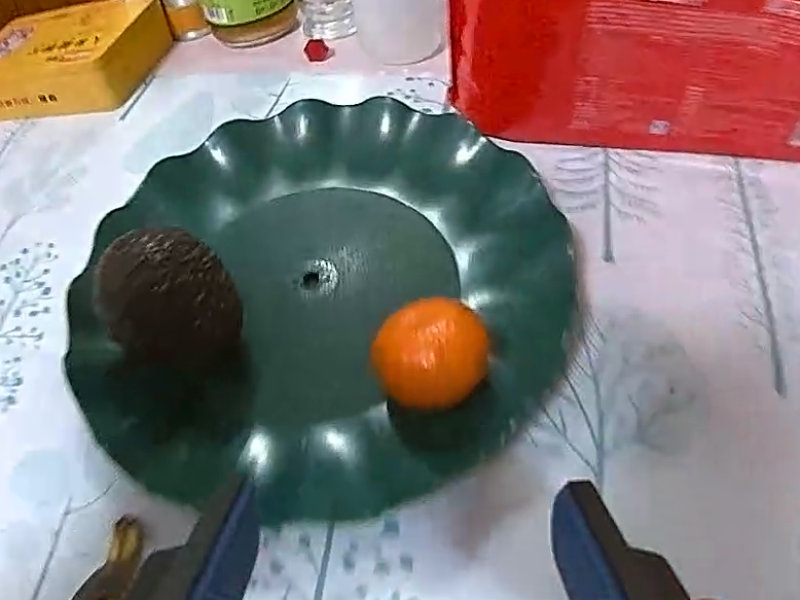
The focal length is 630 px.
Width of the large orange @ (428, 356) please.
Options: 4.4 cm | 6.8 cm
4.4 cm
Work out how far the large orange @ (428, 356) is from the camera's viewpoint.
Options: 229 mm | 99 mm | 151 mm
229 mm
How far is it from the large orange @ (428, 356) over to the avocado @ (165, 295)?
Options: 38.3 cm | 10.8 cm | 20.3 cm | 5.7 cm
10.8 cm
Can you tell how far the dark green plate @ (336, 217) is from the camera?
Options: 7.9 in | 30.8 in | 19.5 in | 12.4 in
12.4 in
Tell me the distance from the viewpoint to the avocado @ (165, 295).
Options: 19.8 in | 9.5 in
9.5 in
